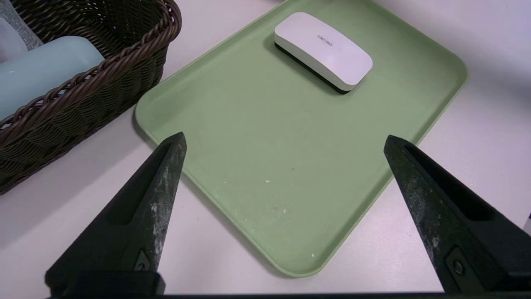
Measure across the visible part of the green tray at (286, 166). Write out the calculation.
Physical size ~ 26.9 cm
Edge pixels: (218, 46), (389, 180)
Apparent size = sqrt((389 - 218)**2 + (180 - 46)**2) = 217 px
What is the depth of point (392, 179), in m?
0.296
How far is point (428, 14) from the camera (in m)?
0.425
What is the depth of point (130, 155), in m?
0.291
